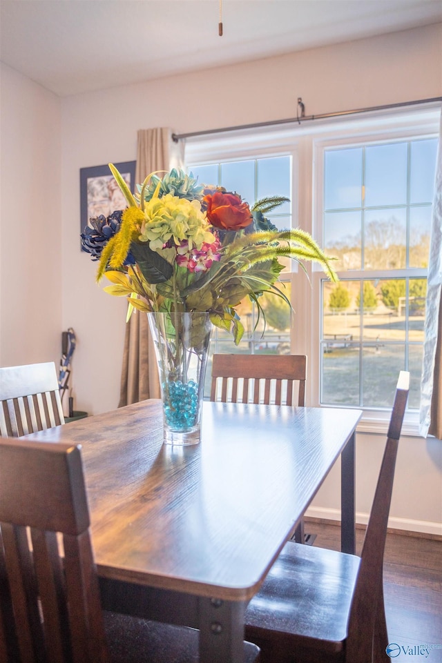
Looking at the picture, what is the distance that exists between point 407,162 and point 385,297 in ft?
2.58

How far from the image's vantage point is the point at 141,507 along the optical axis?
0.87 metres

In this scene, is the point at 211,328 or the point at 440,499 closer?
the point at 211,328

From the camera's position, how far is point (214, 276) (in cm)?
123

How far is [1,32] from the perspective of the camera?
2.68 m

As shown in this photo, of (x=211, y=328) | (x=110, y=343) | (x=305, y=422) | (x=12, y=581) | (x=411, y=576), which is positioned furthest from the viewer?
(x=110, y=343)

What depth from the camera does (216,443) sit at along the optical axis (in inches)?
51.8

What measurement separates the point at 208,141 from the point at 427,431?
217cm

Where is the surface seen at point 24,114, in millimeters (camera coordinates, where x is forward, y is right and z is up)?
(3162, -1270, 1402)

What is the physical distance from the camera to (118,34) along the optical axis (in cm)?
271

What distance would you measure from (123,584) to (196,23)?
2.71m

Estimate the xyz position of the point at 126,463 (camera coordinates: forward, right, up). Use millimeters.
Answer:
(1134, -220, -307)

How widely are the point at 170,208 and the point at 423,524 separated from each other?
2402 mm

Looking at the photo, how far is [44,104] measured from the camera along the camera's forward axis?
11.0 feet

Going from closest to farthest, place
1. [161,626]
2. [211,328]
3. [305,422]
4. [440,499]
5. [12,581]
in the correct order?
[12,581], [161,626], [211,328], [305,422], [440,499]

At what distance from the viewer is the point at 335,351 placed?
118 inches

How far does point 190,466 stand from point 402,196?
2.32m

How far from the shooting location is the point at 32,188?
3244 mm

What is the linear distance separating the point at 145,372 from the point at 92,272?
87 cm

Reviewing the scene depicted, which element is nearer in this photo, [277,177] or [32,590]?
[32,590]

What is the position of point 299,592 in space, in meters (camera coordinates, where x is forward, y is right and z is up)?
(1.15, 0.18, -0.62)

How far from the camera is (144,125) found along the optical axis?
3262 millimetres
